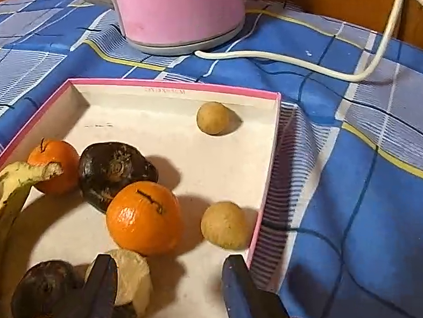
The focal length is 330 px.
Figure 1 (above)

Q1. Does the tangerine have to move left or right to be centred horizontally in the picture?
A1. Right.

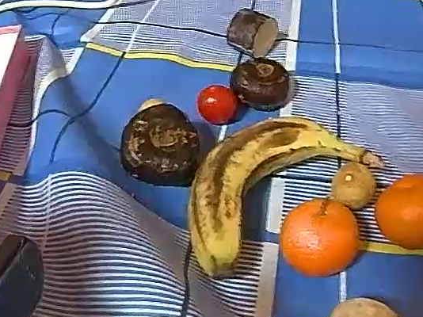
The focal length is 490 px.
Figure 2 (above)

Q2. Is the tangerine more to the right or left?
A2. Right.

